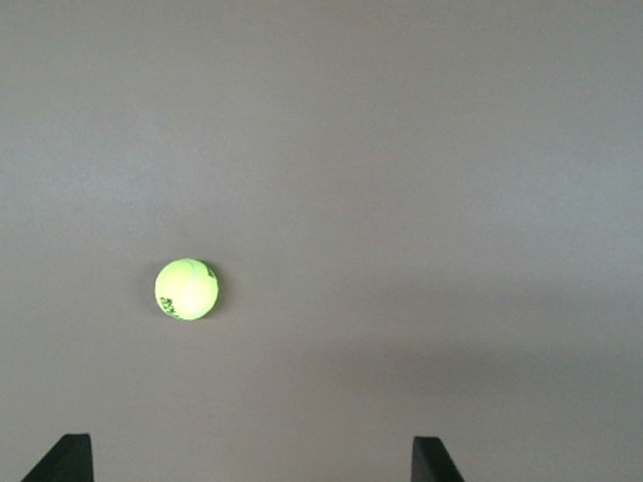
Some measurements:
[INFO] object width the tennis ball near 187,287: 6.6 centimeters
